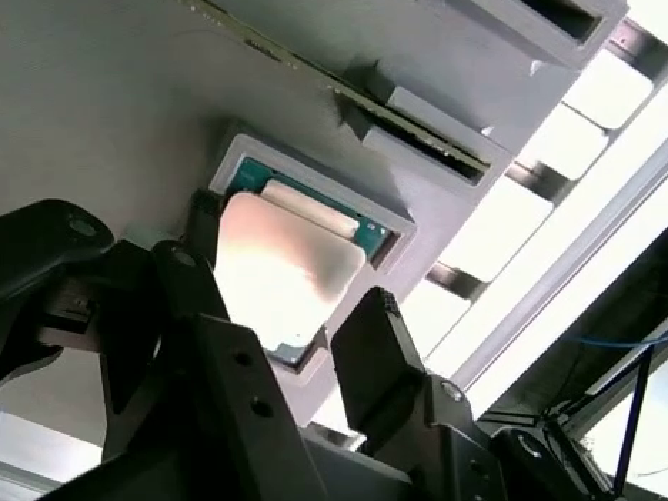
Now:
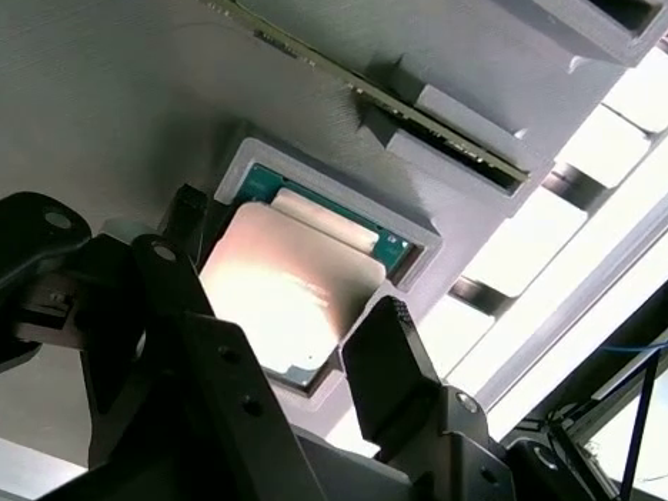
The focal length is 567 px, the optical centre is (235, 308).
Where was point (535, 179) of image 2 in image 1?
[497, 170]
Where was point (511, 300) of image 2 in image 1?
[485, 285]
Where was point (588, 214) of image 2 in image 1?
[554, 205]
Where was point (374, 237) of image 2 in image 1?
[355, 224]
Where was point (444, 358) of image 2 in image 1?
[423, 340]
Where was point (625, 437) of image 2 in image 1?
[619, 432]
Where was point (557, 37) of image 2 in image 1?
[517, 44]
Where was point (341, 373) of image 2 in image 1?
[327, 352]
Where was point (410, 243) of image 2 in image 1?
[388, 230]
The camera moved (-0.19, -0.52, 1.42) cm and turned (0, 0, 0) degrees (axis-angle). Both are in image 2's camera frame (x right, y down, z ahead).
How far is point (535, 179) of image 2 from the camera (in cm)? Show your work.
In image 1: (497, 170)
Lens distortion: small
With the camera's turn undone = (497, 170) rotated by (0, 0, 0) degrees = (497, 170)
Shift in x = 497 - 535 = -38 px
Pixels from centre = 497 - 235 = 262 px
Depth = (focal length * move right - pixels from centre * move ahead) / shift = (567 * (-0.19) - 262 * 1.42) / (-38) = (-107.73 - 372.04) / (-38) = -479.77 / (-38) = 12.6 cm
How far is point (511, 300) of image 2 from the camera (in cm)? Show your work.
In image 1: (485, 285)
Lens distortion: small
With the camera's turn undone = (485, 285) rotated by (0, 0, 0) degrees = (485, 285)
Shift in x = 485 - 511 = -26 px
Pixels from centre = 485 - 235 = 250 px
Depth = (focal length * move right - pixels from centre * move ahead) / shift = (567 * (-0.19) - 250 * 1.42) / (-26) = (-107.73 - 355) / (-26) = -462.73 / (-26) = 17.8 cm
